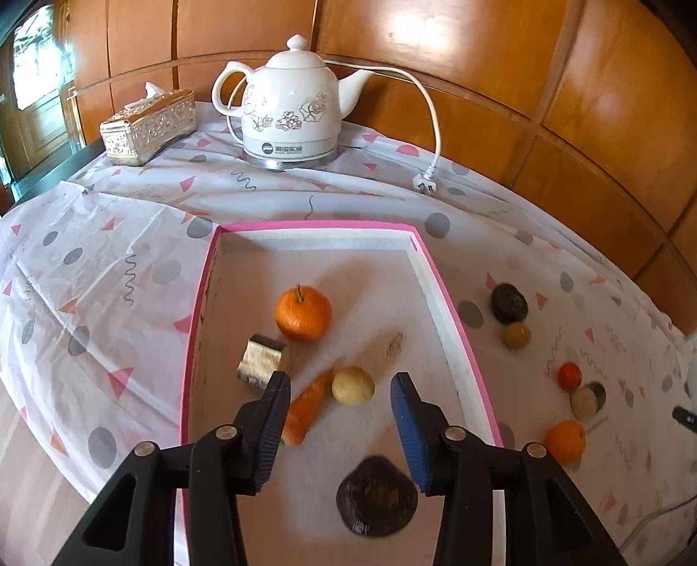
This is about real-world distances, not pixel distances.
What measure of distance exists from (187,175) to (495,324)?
424mm

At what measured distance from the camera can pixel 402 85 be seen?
1.226 feet

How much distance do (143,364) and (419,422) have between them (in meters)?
0.198

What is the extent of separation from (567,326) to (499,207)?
21.3 centimetres

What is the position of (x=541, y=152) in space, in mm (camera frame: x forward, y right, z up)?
(354, 320, 224)

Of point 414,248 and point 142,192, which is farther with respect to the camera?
point 142,192

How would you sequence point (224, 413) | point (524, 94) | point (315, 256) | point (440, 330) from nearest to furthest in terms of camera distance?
point (224, 413) → point (440, 330) → point (315, 256) → point (524, 94)

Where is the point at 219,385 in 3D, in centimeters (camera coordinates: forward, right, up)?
(16.8, -8.7, -6.8)

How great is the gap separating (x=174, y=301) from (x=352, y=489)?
19.9 centimetres

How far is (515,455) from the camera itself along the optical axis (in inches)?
2.37

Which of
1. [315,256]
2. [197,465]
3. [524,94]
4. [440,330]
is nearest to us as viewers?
[197,465]

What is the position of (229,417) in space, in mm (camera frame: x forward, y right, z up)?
(155, -76, -85)

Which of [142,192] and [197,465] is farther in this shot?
[142,192]

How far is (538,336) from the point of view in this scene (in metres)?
0.255

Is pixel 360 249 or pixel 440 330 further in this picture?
pixel 360 249

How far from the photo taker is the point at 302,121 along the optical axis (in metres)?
0.324

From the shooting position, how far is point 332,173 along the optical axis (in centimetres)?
34.7

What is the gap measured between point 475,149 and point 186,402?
19.93 inches

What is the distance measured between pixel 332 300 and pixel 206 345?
105 millimetres

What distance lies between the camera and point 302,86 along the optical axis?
11.71 inches

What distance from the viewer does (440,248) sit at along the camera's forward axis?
0.303 m

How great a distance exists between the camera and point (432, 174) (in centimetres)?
35.4

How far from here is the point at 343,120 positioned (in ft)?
1.486
